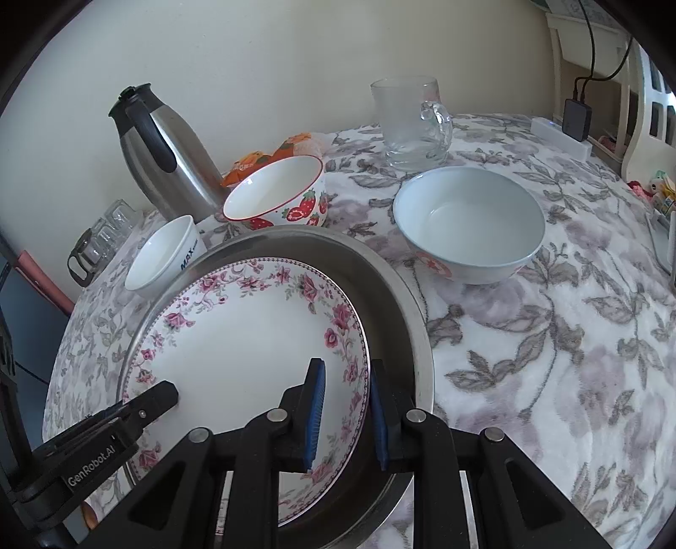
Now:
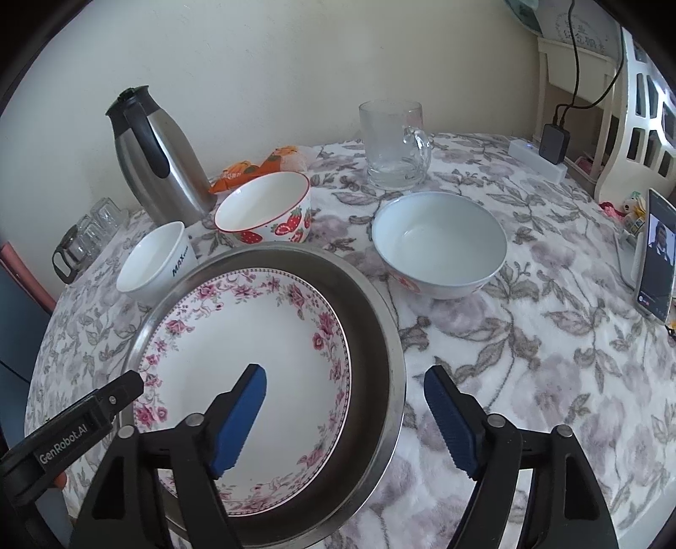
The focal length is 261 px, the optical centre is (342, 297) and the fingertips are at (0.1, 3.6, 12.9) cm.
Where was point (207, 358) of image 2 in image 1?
[208, 354]
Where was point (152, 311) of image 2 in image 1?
[154, 305]
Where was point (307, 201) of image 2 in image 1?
[320, 184]
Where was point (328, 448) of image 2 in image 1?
[340, 462]
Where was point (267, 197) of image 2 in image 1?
[278, 182]
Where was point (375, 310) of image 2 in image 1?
[398, 300]
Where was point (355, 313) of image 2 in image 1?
[376, 303]
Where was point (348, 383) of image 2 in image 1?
[366, 384]
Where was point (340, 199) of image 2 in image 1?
[358, 182]
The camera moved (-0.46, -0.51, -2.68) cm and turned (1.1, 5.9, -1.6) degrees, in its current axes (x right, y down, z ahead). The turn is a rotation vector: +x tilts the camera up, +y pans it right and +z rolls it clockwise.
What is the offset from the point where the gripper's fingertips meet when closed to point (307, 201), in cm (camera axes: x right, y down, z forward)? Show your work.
Same point in image 1: (320, 184)
Lens distortion: too large to triangulate
Depth ≈ 25.3 cm
Right of the camera ≈ -3.7 cm
Down from the camera ≈ -9.9 cm
Offset = (right, down, depth) − fingertips = (-3.7, -9.9, 25.3) − (0.1, 3.6, 12.9) = (-3.8, -13.5, 12.4) cm
Between the fingers? no
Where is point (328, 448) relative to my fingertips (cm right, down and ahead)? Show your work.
Same point in image 1: (340, 462)
Lens distortion: too large to triangulate
Depth ≈ 11.5 cm
Right of the camera ≈ -0.7 cm
Down from the camera ≈ 7.6 cm
Offset = (right, down, depth) − fingertips = (-0.7, 7.6, 11.5) − (0.1, 3.6, 12.9) = (-0.8, 4.0, -1.4) cm
Between the fingers? no
